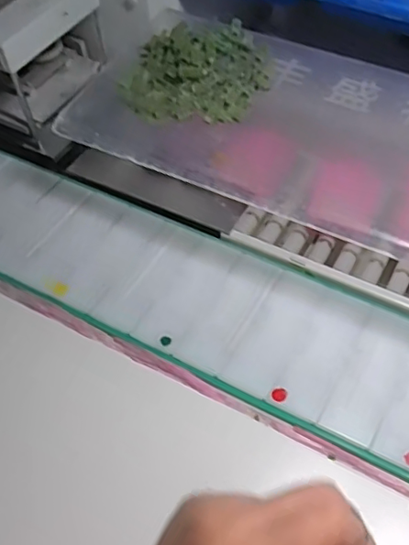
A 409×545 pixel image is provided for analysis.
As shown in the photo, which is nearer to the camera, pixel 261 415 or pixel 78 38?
pixel 261 415

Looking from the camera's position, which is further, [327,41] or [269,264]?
[327,41]

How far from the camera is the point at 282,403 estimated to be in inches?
15.14

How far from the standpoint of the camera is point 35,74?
58.3cm

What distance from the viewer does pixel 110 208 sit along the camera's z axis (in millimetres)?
507

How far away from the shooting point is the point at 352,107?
1.422ft

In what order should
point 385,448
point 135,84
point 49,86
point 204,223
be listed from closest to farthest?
point 385,448 < point 135,84 < point 204,223 < point 49,86

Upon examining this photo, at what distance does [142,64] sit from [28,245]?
0.573 ft

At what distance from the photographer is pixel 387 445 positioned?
0.36 meters

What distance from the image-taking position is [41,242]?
1.596 ft

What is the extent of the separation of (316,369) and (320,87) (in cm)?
21.8

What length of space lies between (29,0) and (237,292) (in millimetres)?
330

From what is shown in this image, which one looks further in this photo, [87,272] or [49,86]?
[49,86]

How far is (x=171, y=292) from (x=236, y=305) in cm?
5.3

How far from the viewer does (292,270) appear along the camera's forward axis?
18.09 inches

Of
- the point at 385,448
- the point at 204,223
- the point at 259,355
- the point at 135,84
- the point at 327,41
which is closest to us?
the point at 385,448

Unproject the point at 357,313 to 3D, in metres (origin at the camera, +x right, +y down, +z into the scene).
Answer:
(0.117, 0.032, 0.427)

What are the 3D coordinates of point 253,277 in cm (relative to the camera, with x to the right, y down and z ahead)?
(4.0, 0.4, 45.4)

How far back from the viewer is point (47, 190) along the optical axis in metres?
0.53

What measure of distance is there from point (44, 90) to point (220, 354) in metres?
0.35

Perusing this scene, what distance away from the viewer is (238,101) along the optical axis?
0.43m

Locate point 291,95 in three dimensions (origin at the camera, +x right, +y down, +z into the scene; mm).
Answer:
(67, -134, 440)

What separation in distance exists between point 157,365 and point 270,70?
0.25 meters
